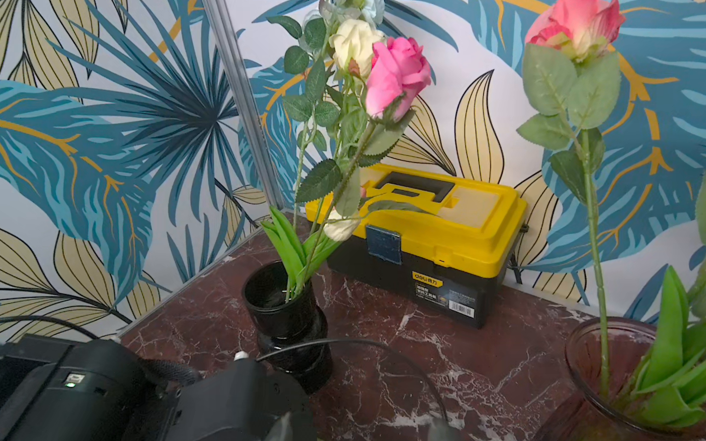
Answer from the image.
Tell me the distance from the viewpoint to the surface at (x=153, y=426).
approximately 19.6 cm
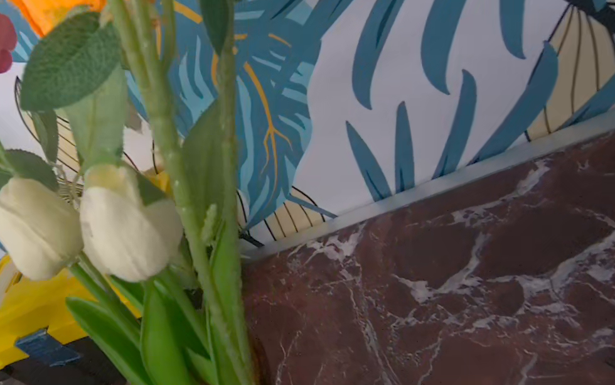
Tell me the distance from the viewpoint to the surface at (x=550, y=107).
approximately 46.6 cm
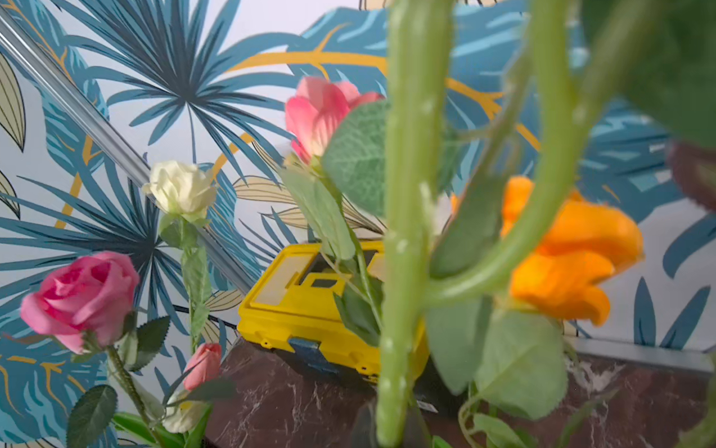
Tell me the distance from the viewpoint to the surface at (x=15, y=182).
approximately 72.2 cm
